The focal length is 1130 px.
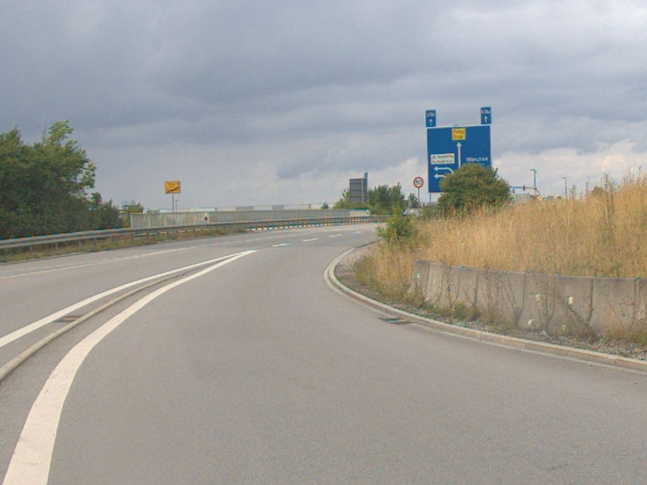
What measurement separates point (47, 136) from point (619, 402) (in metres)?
51.7

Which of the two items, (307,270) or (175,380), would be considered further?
(307,270)

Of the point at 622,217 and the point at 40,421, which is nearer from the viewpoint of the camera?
the point at 40,421

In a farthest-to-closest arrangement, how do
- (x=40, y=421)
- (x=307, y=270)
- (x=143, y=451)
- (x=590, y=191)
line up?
(x=307, y=270) → (x=590, y=191) → (x=40, y=421) → (x=143, y=451)

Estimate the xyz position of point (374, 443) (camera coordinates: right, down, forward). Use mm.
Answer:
(350, 1298, 7676)

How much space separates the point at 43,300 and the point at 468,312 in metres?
11.2

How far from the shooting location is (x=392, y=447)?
298 inches

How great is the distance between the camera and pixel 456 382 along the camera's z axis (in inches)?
418

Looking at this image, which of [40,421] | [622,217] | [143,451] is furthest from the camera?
[622,217]

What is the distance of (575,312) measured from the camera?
14447 mm

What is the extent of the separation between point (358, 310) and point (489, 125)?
41046 mm

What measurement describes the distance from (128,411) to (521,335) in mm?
6732

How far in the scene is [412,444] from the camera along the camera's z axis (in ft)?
25.3

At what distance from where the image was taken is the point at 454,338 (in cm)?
1550

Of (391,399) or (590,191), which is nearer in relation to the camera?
(391,399)

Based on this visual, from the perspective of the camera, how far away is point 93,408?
9643 millimetres

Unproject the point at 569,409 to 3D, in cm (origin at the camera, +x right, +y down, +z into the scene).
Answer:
(195, 126, 885)

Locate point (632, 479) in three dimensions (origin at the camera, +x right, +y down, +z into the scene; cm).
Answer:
(180, 131, 647)

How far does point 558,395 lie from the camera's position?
31.4ft

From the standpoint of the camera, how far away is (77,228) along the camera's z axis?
193 feet

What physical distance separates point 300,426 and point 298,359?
455cm

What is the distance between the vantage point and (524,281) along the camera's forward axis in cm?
1641

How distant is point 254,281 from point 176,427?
21.8m
